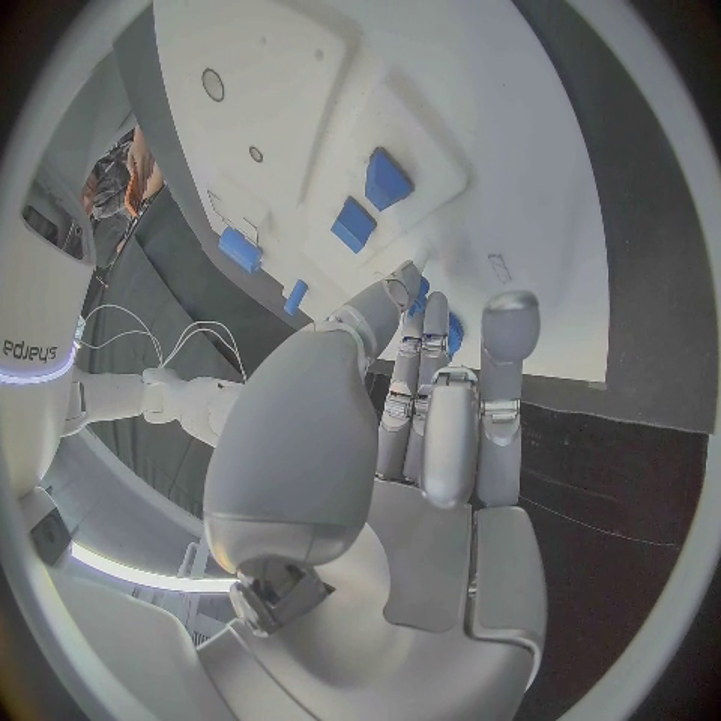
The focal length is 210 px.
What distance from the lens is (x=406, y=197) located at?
9.1 cm

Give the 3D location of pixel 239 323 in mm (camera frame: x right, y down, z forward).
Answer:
(-686, -166, 995)

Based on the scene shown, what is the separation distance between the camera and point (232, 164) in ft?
0.400

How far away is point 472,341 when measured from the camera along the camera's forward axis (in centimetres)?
17.5

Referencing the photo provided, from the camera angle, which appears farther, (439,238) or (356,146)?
(439,238)

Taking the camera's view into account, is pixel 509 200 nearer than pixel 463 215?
Yes

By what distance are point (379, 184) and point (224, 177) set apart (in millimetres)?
179

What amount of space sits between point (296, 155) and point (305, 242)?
0.095m

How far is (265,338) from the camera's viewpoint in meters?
1.050

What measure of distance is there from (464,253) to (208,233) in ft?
1.706

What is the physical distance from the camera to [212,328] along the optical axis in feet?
3.383

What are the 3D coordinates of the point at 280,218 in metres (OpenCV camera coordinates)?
(-0.083, -0.113, 0.173)

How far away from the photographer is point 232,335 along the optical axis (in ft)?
3.373

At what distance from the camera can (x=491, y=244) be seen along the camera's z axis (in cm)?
9.1

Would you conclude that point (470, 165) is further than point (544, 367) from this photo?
No

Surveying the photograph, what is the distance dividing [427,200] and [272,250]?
23.0cm

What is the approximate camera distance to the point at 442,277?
0.445ft

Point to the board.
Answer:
[496, 137]
